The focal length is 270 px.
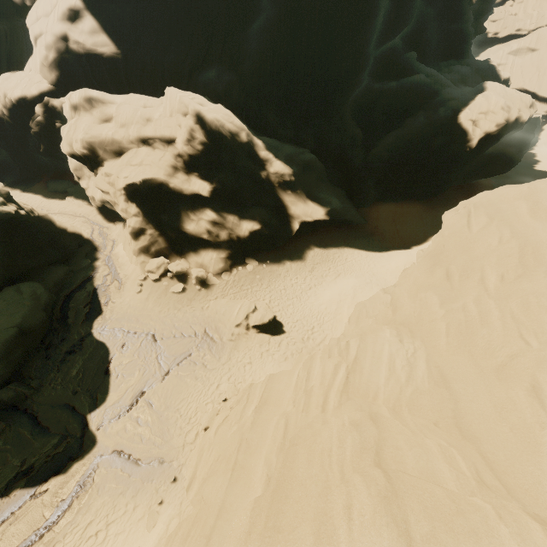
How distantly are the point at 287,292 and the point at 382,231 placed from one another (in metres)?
14.2

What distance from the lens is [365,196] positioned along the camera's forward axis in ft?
104

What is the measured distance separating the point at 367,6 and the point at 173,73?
19756 mm

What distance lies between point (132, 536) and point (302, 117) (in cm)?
3583

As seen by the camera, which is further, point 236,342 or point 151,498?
point 236,342

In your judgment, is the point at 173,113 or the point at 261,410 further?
the point at 173,113

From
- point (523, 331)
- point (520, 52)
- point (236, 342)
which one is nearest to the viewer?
point (523, 331)

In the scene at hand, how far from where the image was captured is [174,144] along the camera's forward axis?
21828 millimetres

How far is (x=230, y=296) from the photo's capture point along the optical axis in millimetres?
20938

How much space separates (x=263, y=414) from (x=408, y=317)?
7910 mm

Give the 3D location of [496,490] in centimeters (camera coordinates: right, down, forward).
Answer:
(441, 429, 542)

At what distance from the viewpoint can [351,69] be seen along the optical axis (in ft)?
94.6

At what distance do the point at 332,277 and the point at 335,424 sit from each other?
17.8 m

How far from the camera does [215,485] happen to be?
10188mm

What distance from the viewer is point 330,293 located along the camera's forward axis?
21.9 meters

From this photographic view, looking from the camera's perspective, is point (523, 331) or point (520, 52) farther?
point (520, 52)

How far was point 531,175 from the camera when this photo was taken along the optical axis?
39.4 m

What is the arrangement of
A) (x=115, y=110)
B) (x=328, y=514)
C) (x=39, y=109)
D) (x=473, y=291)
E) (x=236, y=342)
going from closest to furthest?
1. (x=328, y=514)
2. (x=473, y=291)
3. (x=236, y=342)
4. (x=115, y=110)
5. (x=39, y=109)

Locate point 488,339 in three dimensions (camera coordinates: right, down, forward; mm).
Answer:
(7129, 2197, 9070)

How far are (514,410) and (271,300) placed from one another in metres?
15.5

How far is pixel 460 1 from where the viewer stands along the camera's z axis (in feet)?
120

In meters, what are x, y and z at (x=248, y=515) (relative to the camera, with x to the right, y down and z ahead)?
(-0.54, 5.15, 5.82)

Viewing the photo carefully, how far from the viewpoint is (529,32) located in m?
54.1
